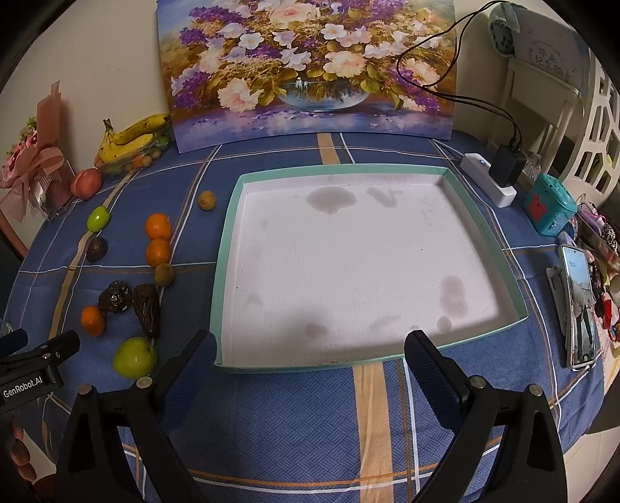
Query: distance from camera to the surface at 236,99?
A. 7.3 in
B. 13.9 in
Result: B.
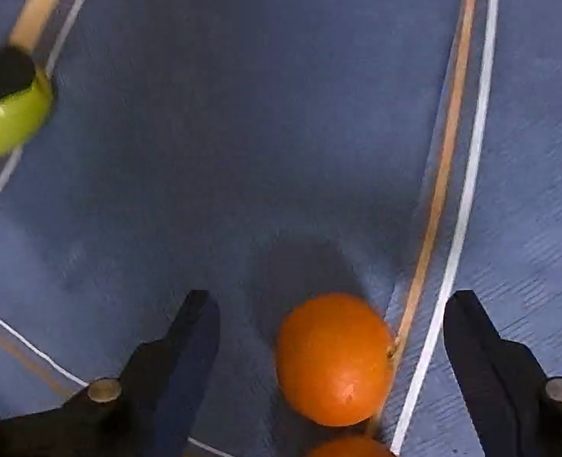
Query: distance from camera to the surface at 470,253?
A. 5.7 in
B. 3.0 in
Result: A.
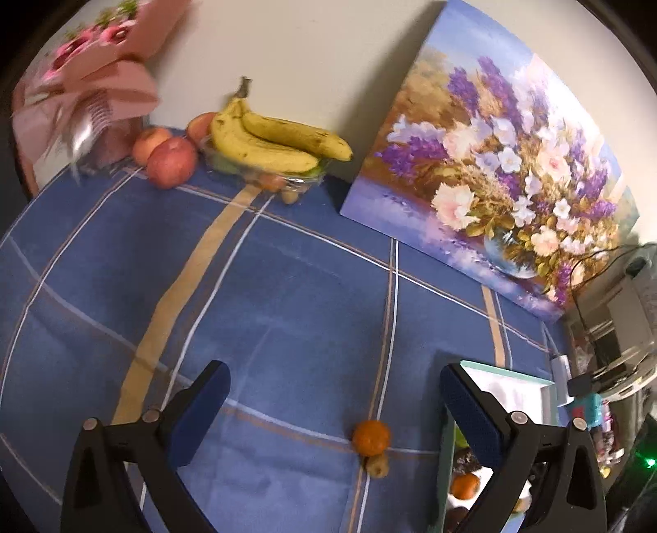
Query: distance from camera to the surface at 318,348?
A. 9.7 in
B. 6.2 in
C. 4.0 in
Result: A.
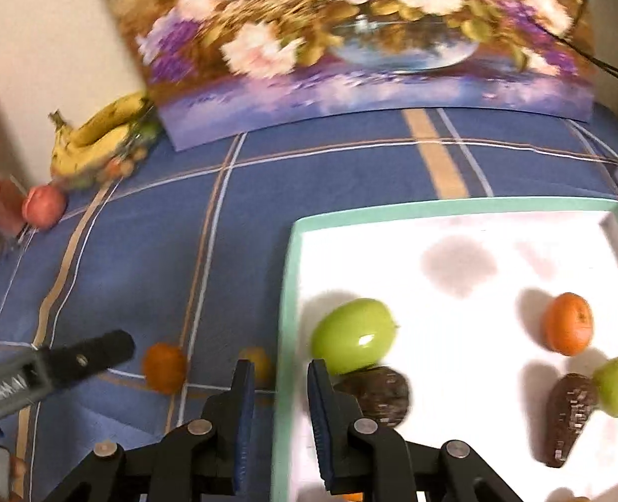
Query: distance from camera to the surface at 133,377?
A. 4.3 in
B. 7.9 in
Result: B.
